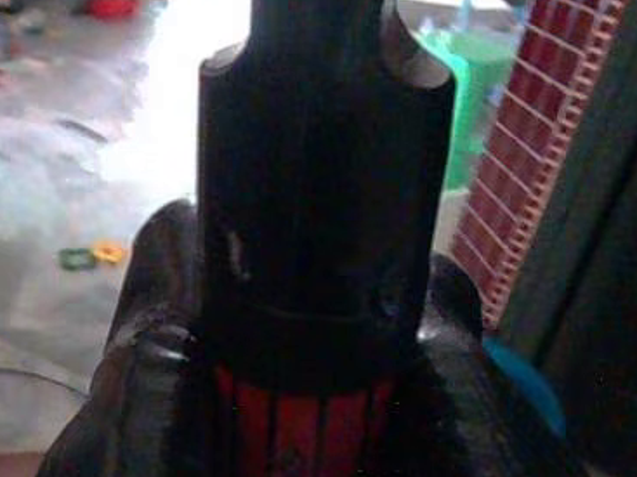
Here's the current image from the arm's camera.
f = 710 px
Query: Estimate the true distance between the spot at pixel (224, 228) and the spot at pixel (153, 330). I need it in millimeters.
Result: 14
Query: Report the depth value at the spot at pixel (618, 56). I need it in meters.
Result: 0.974
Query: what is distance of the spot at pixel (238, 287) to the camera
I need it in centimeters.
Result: 6.8
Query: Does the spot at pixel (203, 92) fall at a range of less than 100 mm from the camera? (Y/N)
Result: Y.
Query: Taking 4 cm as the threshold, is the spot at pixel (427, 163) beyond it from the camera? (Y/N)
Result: Y.
